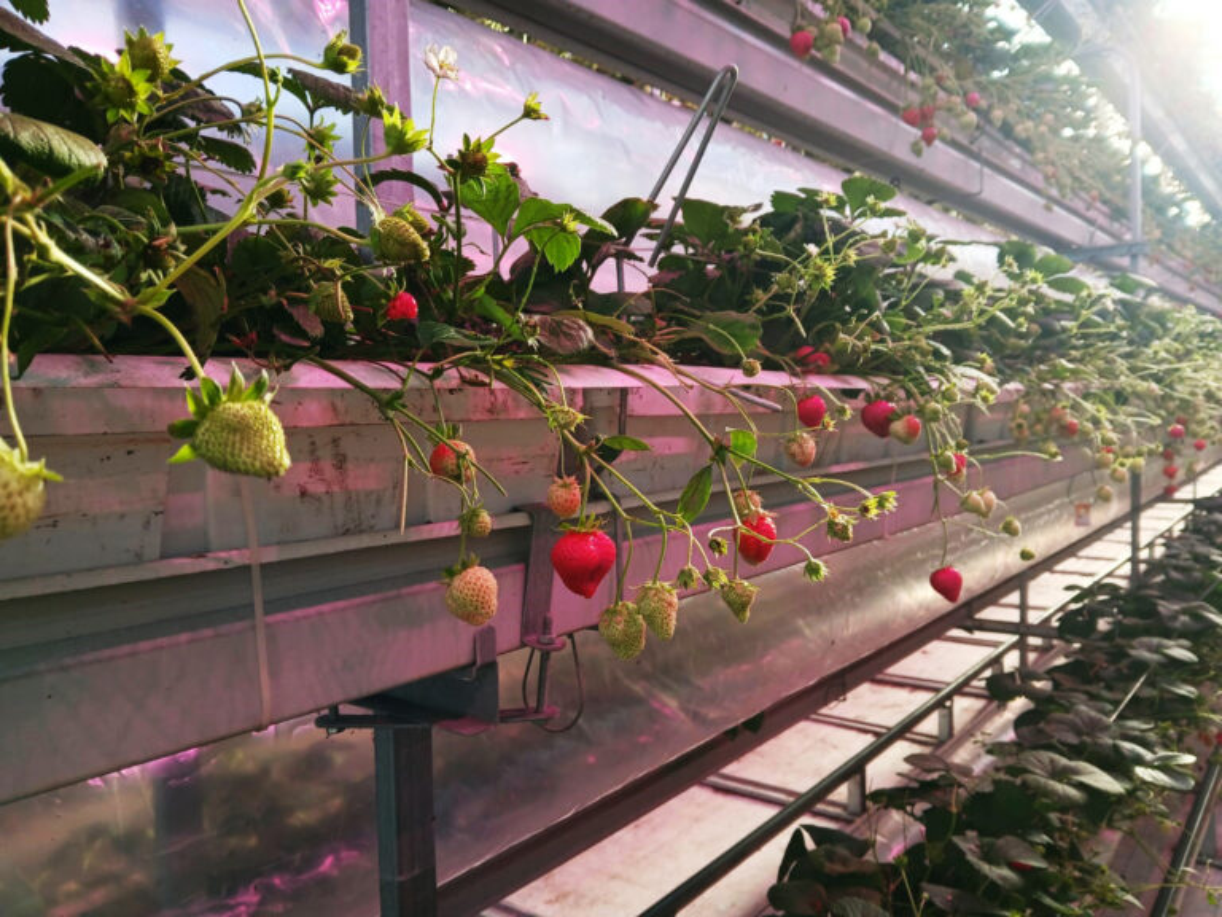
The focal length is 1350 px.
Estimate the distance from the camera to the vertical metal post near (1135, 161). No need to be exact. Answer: 2.8 meters
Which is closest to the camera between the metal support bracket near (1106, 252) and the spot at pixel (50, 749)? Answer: the spot at pixel (50, 749)
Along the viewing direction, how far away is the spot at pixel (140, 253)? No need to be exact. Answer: 0.8 meters
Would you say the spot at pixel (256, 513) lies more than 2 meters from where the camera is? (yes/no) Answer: no
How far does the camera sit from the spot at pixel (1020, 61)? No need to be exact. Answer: 2.3 meters
